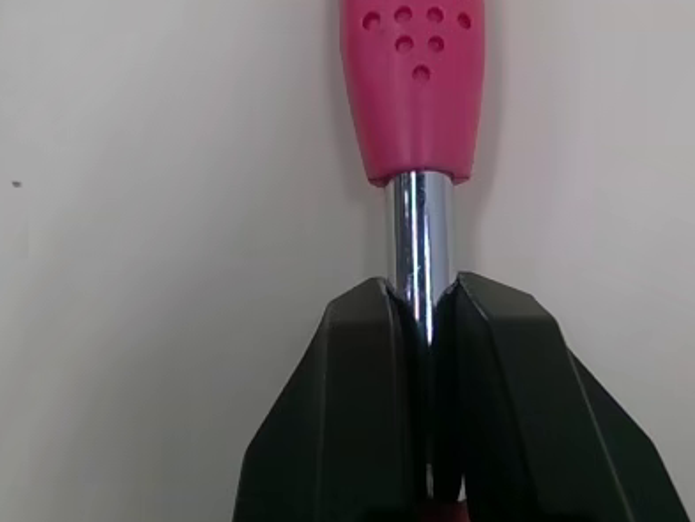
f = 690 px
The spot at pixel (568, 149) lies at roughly 108 mm from the camera.
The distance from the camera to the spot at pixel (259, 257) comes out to 108 mm.
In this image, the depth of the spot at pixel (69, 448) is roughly 104 mm.
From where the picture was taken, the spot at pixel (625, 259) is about 104 mm away.
